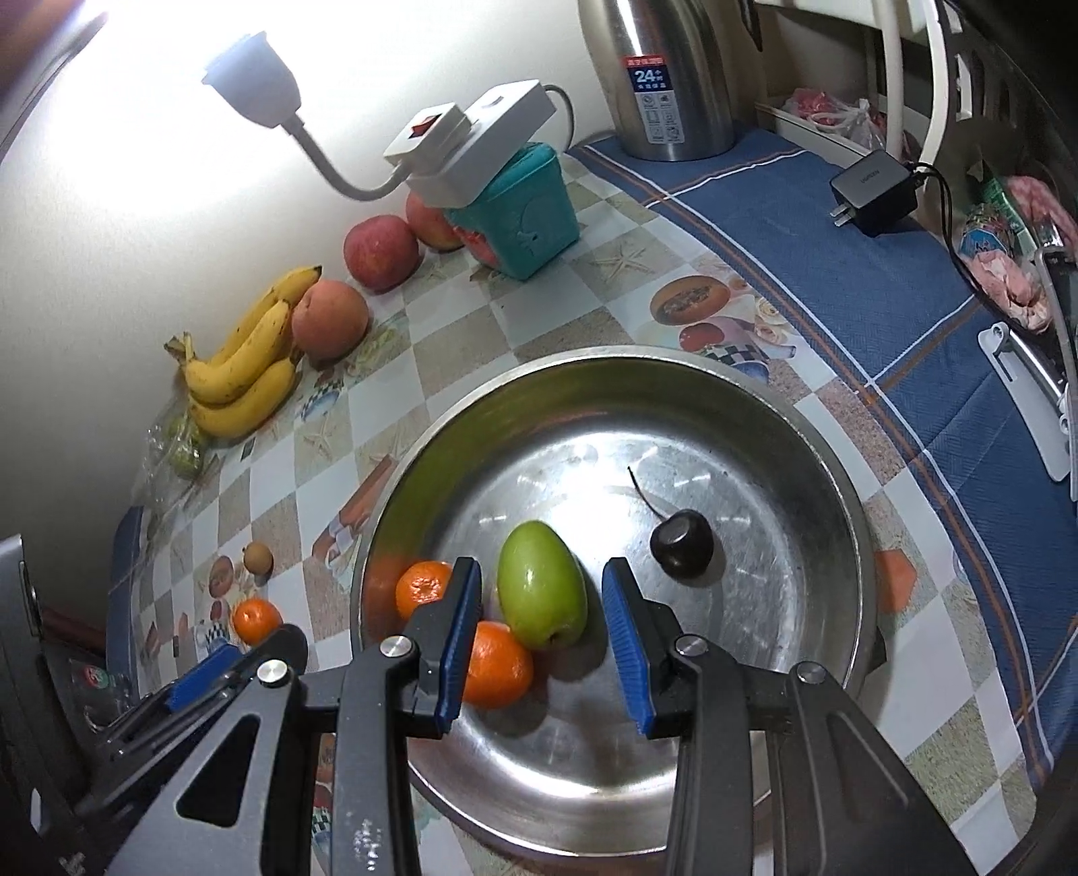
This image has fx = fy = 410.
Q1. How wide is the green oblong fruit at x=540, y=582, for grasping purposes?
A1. around 36mm

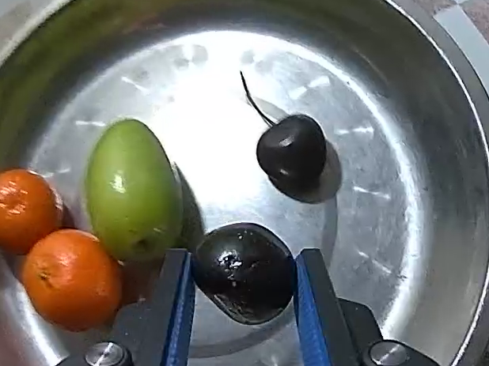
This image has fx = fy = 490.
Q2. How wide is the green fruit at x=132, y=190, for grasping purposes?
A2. around 36mm

